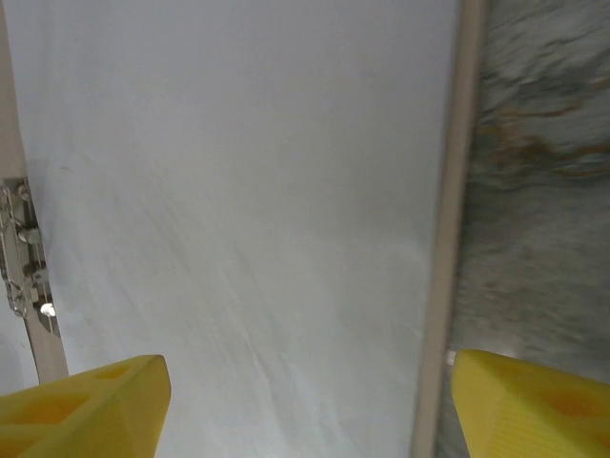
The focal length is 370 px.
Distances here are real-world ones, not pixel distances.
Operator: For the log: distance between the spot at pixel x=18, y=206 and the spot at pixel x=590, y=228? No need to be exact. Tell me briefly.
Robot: ~26 cm
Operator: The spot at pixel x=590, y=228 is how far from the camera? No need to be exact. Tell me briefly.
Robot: I'd say 9 cm.
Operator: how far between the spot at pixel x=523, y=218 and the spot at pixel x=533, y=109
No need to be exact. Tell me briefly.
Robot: roughly 3 cm
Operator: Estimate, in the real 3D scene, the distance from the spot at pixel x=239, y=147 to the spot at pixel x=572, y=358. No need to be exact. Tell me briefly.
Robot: Best guess: 12 cm.
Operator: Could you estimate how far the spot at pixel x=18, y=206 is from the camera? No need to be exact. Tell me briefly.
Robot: About 21 cm from the camera.
